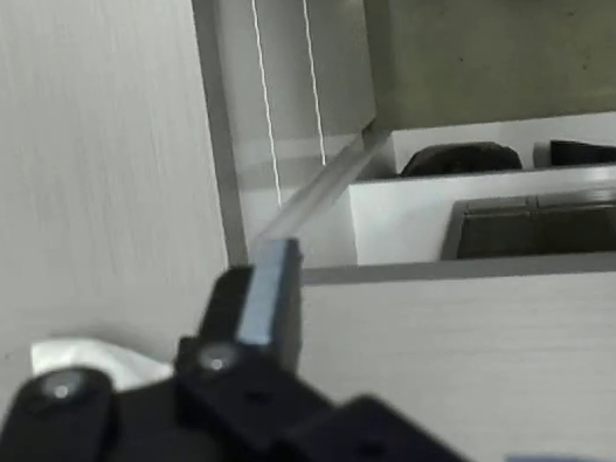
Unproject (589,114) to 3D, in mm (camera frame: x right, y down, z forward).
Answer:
(461, -191, 1364)

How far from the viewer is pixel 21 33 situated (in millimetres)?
637

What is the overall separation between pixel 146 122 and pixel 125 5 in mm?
84

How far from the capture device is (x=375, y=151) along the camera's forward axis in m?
1.317

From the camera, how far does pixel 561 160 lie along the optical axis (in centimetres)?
135.9

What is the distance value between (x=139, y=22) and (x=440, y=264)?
10.72 inches

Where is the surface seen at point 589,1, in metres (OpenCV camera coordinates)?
(0.490, -0.399, 1.439)

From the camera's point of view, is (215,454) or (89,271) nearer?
(215,454)

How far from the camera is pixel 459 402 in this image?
1.894 feet

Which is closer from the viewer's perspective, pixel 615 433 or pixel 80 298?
pixel 615 433

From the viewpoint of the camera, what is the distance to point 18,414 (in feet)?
0.360

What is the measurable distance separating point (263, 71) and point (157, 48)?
0.722 ft

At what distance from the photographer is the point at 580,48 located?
4.798 feet

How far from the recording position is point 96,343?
631mm

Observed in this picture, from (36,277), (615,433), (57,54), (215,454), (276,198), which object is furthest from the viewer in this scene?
(276,198)

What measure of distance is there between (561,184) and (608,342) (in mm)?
469

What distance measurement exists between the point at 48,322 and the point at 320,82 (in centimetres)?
54.0

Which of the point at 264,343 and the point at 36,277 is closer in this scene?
the point at 264,343

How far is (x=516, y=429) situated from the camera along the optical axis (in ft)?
1.874

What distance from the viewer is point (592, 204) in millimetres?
952

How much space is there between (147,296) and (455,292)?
0.238m

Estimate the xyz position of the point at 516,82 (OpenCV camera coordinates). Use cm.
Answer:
(37.6, -26.8, 151.0)

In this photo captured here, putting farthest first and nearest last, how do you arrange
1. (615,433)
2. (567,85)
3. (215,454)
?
(567,85), (615,433), (215,454)
